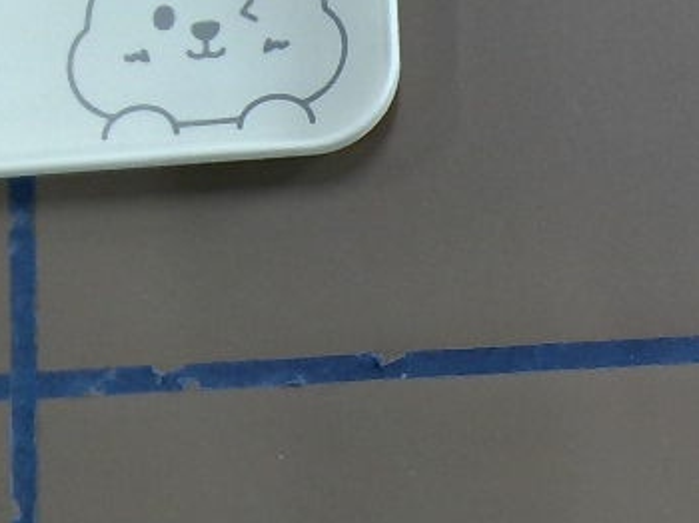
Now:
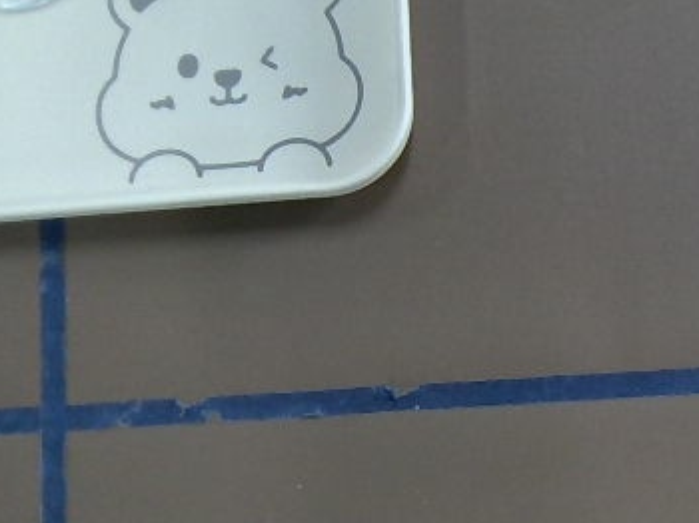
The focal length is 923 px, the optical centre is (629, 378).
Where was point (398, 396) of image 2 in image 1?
[384, 363]
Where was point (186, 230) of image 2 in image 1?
[162, 190]
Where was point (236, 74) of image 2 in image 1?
[214, 27]
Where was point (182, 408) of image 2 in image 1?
[159, 375]
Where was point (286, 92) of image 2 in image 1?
[267, 46]
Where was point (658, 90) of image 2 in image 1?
[656, 47]
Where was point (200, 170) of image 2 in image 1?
[177, 127]
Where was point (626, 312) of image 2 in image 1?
[621, 277]
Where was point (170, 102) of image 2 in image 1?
[145, 56]
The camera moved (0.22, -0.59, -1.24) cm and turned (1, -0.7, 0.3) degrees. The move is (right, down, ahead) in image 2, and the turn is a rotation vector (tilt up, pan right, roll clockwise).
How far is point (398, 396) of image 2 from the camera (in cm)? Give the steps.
Same point in image 1: (384, 363)
Lens distortion: small
Without the rotation = (384, 363) rotated by (-1, 0.7, -0.3) degrees = (396, 380)
Shift in y = 380 - 396 = -16 px
Pixels from centre = 380 - 378 = 2 px
Depth = (focal length * move down - pixels from centre * move ahead) / shift = (923 * (-0.59) - 2 * (-1.24)) / (-16) = (-544.57 - (-2.48)) / (-16) = -542.09 / (-16) = 33.9 cm
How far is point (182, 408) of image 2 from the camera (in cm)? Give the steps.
Same point in image 1: (159, 375)
Lens distortion: small
Without the rotation = (159, 375) rotated by (-1, 0.7, -0.3) degrees = (173, 393)
Shift in y = 393 - 408 = -15 px
Pixels from centre = 393 - 378 = 15 px
Depth = (focal length * move down - pixels from centre * move ahead) / shift = (923 * (-0.59) - 15 * (-1.24)) / (-15) = (-544.57 - (-18.6)) / (-15) = -525.97 / (-15) = 35.1 cm
